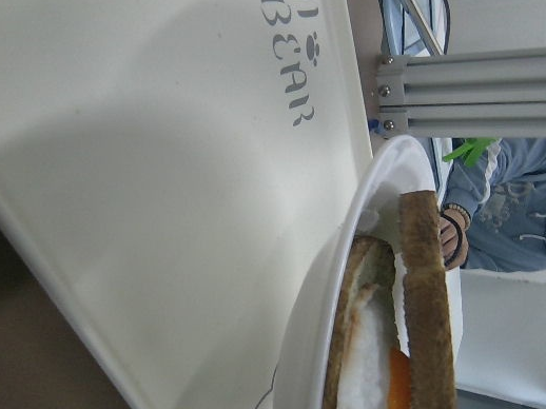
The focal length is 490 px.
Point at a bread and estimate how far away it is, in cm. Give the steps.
Position in the image: (424, 281)
Endpoints: (408, 334), (450, 332)
Span in the image = sqrt((450 - 408)**2 + (334 - 332)**2) = 42 px
Physical span ~ 1.2 cm
Distance = focal length * physical span / span in the image = 490 * 1.2 / 42 = 14.0 cm
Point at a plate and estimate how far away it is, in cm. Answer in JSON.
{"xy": [398, 170], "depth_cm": 18.6}
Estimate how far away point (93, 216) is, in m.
0.161
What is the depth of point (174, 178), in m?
0.191
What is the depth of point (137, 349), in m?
0.181
